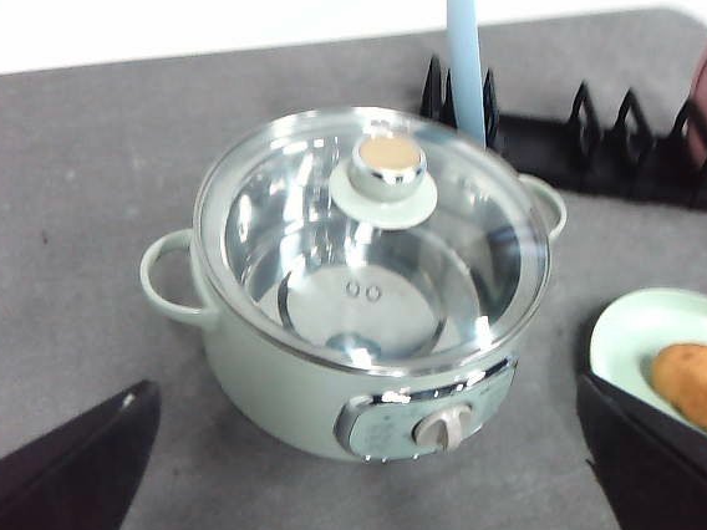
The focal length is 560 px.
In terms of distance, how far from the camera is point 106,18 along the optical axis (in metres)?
0.69

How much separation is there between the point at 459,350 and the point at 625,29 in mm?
866

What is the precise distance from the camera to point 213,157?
0.63 metres

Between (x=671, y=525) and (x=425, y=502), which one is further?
(x=425, y=502)

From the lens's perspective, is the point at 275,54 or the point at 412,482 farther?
the point at 275,54

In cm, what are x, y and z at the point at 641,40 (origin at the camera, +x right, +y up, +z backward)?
(48.7, 38.0, -93.5)

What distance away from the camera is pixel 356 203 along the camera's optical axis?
353 mm

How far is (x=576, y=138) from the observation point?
2.245ft

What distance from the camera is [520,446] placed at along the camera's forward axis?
44.1 centimetres

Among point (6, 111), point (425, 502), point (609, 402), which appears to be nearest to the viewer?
point (609, 402)

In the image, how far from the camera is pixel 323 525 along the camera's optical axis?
0.39m

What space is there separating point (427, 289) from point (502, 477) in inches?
6.35

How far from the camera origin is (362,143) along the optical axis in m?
0.35

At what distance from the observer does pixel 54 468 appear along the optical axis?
91mm

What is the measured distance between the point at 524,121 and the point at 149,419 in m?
0.69

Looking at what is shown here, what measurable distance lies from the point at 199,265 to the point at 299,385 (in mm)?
99

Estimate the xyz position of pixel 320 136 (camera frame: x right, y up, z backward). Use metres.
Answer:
(-0.026, 0.103, -0.452)

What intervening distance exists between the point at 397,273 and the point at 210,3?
1.508 feet

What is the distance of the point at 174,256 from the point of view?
53.6 centimetres

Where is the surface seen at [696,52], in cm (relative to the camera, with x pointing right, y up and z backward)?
(57.7, 35.8, -92.7)

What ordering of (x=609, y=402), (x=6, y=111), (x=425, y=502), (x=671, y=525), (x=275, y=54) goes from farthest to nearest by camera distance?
(x=275, y=54), (x=6, y=111), (x=425, y=502), (x=609, y=402), (x=671, y=525)

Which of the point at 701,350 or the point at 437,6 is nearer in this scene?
the point at 701,350

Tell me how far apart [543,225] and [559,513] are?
0.687 ft
